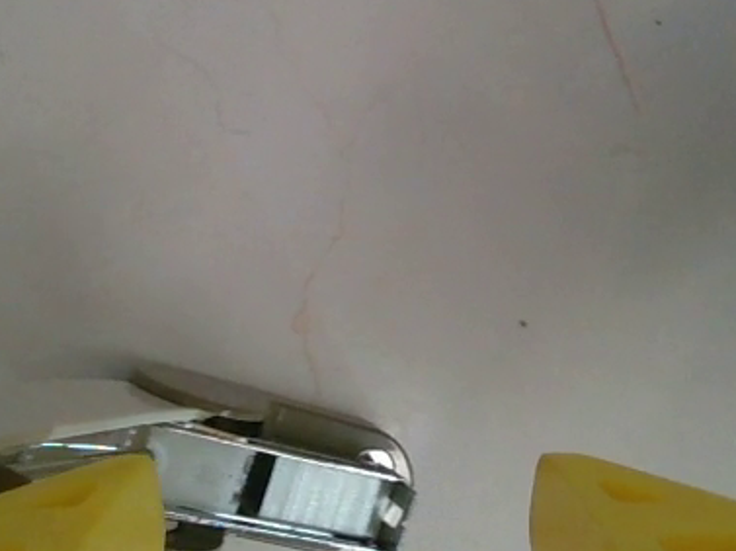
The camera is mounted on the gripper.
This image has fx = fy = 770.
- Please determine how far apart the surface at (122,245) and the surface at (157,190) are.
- 1.3 cm
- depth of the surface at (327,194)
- 16.3 cm
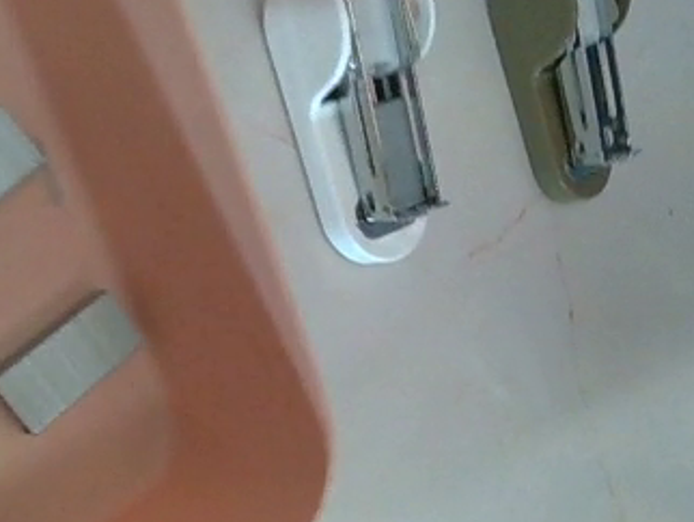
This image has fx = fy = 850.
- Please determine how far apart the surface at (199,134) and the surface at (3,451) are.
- 6.6 cm
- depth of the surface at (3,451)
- 14.5 cm
